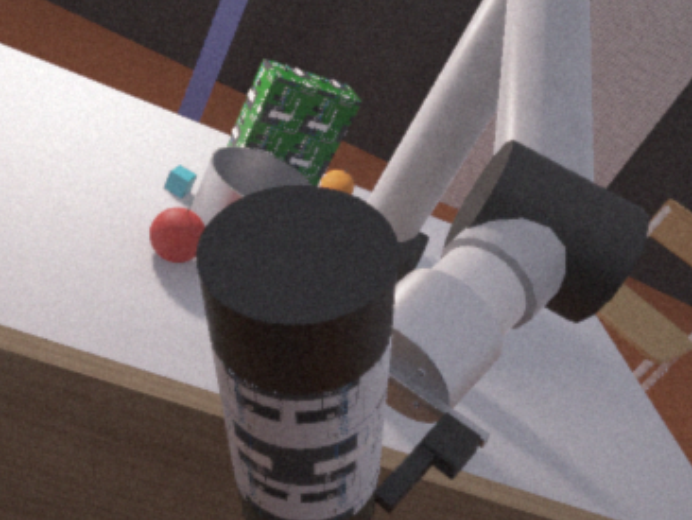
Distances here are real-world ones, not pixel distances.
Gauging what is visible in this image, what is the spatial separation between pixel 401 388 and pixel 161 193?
679 millimetres

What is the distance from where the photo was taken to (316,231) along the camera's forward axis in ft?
0.838

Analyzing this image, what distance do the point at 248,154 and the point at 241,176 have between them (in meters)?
0.041

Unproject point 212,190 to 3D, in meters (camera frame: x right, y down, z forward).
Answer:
(-0.184, -0.096, 0.900)

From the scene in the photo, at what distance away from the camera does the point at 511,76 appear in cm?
54.6

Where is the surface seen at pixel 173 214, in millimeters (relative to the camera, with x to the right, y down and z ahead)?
(-218, -57, 820)

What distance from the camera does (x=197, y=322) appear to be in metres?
0.785

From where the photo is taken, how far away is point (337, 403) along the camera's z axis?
0.850 feet

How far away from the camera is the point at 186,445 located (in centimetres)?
46.3

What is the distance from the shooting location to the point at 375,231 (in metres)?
0.256

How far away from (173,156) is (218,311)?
0.898 metres

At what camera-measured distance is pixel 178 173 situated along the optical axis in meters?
0.973

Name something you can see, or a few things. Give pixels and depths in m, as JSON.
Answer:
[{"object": "box", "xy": [295, 118], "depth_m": 1.011}, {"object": "bottle", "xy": [301, 365], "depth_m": 0.238}]

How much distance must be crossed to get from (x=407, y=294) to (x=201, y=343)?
0.426 metres

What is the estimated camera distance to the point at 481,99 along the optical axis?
0.698m
